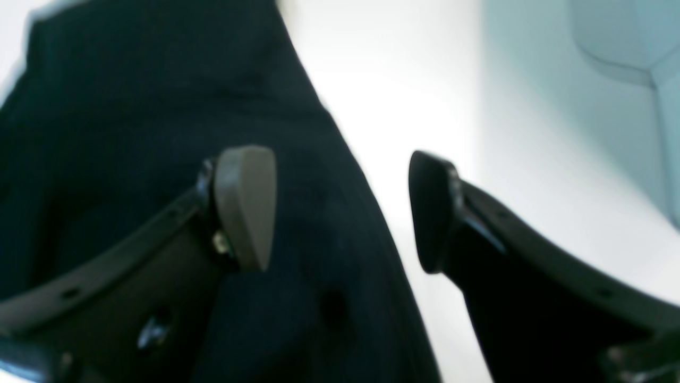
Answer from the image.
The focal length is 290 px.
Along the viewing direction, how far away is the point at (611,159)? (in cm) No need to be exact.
19 cm

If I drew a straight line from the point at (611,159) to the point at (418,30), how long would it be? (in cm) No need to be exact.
16 cm

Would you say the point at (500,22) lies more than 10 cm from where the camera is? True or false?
true

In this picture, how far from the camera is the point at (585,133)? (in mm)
195 mm

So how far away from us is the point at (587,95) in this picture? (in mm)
201 mm

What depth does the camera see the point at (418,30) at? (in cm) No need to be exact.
21 cm

